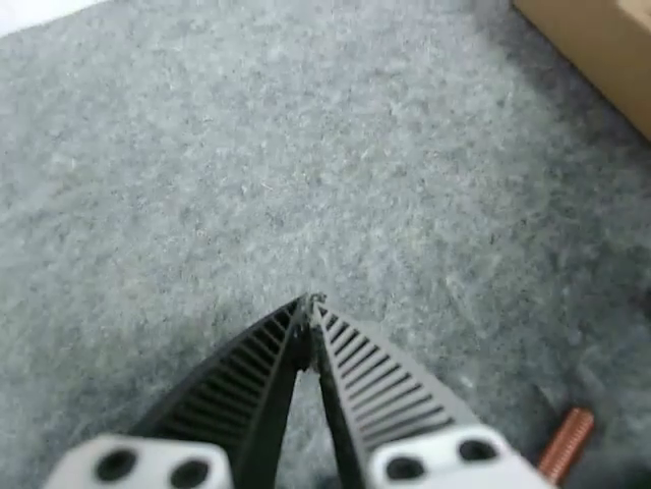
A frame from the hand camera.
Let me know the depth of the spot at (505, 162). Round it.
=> Roughly 20 cm
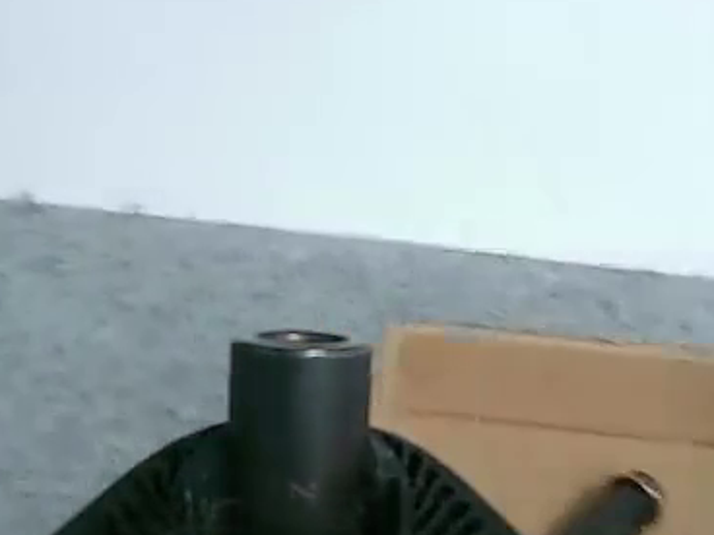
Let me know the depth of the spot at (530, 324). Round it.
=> Roughly 41 cm
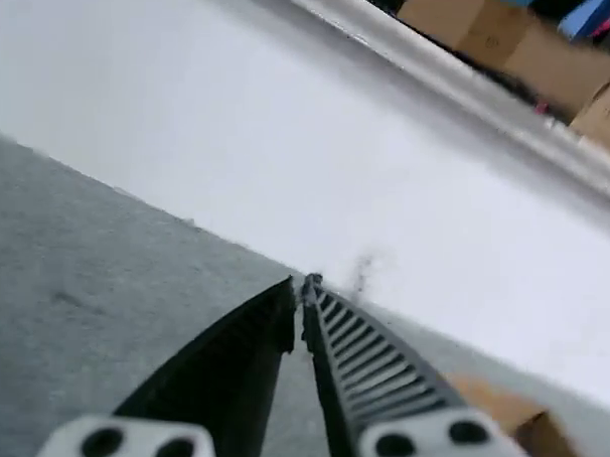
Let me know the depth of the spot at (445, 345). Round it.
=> Roughly 53 cm
